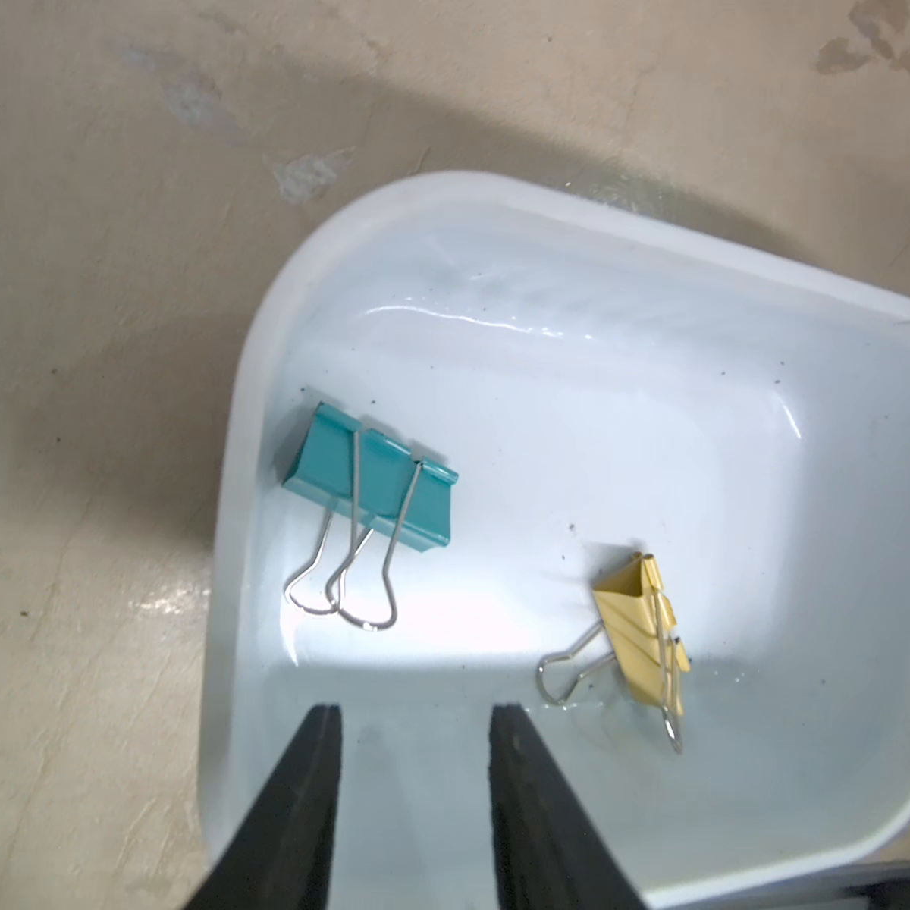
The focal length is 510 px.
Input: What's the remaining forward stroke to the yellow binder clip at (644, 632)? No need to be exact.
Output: Along the gripper's pointing direction, the yellow binder clip at (644, 632) lies ahead of the fingertips by 8cm.
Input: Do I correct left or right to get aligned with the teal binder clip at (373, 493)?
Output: To line up with the teal binder clip at (373, 493), the gripper must shift left.
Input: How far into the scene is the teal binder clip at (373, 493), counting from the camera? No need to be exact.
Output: Measured from the camera, the teal binder clip at (373, 493) is 15cm away.
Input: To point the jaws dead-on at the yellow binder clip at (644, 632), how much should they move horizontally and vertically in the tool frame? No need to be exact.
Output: The sideways and vertical offset from the gripper's axis to the yellow binder clip at (644, 632) is 8cm right and 6cm down.
